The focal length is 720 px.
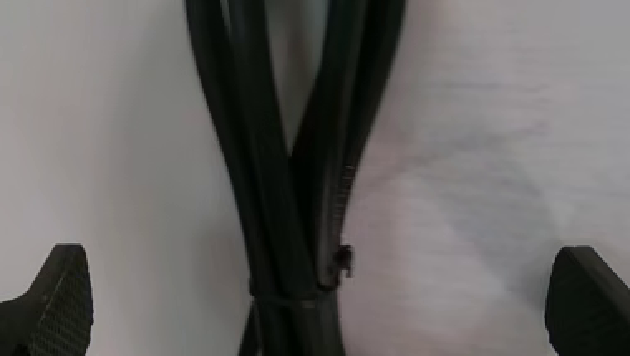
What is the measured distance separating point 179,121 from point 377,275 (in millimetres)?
60

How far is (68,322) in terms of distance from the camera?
0.14 meters

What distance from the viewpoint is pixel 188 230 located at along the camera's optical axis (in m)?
0.18

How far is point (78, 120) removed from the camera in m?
0.18

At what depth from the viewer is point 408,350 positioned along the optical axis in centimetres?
17.1

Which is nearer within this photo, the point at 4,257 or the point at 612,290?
the point at 612,290

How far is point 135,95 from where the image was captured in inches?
6.90

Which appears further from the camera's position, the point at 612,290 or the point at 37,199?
the point at 37,199

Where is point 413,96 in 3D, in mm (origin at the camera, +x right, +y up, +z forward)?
(21, 17, 156)

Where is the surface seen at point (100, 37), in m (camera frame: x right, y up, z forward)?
(-0.052, 0.034, 0.174)

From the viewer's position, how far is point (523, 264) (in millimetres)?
158

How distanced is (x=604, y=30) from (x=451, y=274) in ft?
0.20

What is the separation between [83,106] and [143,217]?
3.2 cm

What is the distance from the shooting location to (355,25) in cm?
13.7

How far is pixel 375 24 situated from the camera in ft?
0.47

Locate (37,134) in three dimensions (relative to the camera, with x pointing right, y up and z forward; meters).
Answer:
(-0.073, 0.011, 0.186)

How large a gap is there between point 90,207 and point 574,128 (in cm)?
11.9

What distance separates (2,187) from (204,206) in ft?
0.20

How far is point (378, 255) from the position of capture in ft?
0.55

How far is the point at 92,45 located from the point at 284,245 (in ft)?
0.25
